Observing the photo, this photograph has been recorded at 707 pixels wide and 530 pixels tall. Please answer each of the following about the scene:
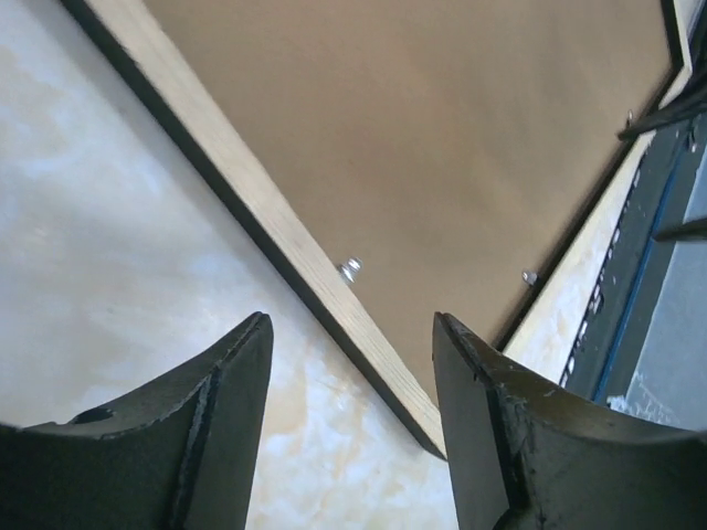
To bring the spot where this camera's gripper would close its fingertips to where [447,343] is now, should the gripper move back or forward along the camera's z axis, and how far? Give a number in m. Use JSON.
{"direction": "back", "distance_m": 0.023}

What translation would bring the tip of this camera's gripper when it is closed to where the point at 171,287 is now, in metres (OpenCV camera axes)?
(-0.072, -0.010, 0.039)

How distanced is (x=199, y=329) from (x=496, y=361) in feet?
0.438

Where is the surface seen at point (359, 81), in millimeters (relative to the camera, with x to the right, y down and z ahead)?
(3, -90, 234)

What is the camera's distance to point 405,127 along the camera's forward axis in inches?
10.09

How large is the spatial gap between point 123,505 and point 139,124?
0.152 metres

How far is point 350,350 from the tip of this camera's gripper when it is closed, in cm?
9.3

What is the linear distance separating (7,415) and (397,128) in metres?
0.208

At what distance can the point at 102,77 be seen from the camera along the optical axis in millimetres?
166

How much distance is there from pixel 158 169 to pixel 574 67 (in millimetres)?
315

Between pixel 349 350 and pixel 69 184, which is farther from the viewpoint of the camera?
pixel 349 350

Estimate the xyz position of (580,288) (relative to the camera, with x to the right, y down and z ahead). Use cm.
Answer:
(19.0, 2.0, 39.8)

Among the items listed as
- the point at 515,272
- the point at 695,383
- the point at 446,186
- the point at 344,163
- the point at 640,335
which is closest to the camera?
the point at 344,163

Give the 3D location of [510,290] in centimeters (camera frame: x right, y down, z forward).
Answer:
(10.8, 1.8, 32.7)

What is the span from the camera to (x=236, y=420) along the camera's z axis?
0.104 meters

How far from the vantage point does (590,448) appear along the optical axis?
0.051 m

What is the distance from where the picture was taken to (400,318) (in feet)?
0.859

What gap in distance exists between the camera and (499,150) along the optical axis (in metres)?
0.308

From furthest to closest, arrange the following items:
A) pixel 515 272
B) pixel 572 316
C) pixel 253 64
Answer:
pixel 572 316
pixel 515 272
pixel 253 64

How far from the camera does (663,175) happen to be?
475 mm

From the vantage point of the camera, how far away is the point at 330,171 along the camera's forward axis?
0.749 feet

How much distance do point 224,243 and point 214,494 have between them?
12.7 centimetres

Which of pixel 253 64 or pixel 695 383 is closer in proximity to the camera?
pixel 253 64

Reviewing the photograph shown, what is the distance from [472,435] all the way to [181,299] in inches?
5.21

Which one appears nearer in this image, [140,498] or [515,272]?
[140,498]

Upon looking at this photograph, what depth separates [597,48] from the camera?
369 mm

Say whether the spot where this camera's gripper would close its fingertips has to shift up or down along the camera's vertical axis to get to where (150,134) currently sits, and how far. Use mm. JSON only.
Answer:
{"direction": "up", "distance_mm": 68}
